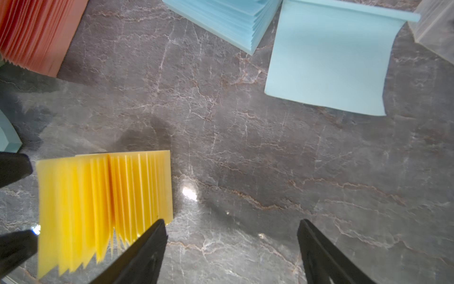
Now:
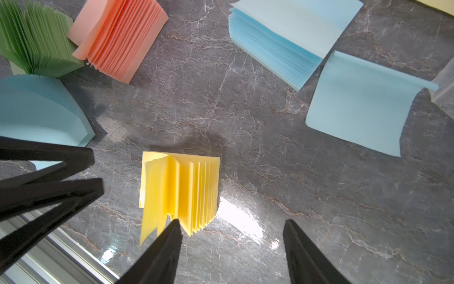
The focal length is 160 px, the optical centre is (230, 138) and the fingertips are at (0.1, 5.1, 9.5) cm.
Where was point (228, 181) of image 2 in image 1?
[182, 178]
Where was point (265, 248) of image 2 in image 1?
[236, 256]
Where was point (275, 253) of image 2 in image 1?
[249, 260]
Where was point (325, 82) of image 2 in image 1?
[283, 39]
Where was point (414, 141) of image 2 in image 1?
[401, 95]
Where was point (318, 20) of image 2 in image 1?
out of view
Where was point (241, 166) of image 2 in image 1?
[196, 157]
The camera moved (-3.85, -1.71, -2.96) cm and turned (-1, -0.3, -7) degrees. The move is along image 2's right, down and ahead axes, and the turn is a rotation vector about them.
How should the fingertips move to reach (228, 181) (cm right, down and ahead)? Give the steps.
Match in image 1: (182, 178)
Lens distortion: small
With the camera's turn undone = (182, 178) rotated by (1, 0.3, 7) degrees = (179, 169)
Shift in x = 179 - 228 = -49 px
Pixels from centre = 179 - 230 = -51 px
Depth = (focal length * move right - pixels from centre * move ahead) / shift = (160 * (-3.85) - (-51) * (-2.96)) / (-49) = (-616 - 150.96) / (-49) = -766.96 / (-49) = 15.7 cm
Right of the camera ≈ -0.3 cm
Down from the camera ≈ 4.0 cm
From the fingertips = (right, down, depth) - fingertips = (-0.3, 4.0, 15.7) - (0.1, 5.1, 9.5) = (-0.4, -1.1, 6.2) cm
Is that point where the fingertips would close? no
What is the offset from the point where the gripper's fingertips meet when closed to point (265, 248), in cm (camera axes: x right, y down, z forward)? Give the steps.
Match in image 1: (236, 256)
Lens distortion: small
With the camera's turn undone = (236, 256) rotated by (1, 0.3, 7) degrees = (223, 252)
Shift in x = 223 - 265 = -42 px
Pixels from centre = 223 - 230 = -7 px
Depth = (focal length * move right - pixels from centre * move ahead) / shift = (160 * (-3.85) - (-7) * (-2.96)) / (-42) = (-616 - 20.72) / (-42) = -636.72 / (-42) = 15.2 cm
Right of the camera ≈ 3.2 cm
Down from the camera ≈ 9.8 cm
From the fingertips = (right, down, depth) - fingertips = (3.2, 9.8, 15.2) - (0.1, 5.1, 9.5) = (3.1, 4.7, 5.7) cm
Is that point where the fingertips would close? no
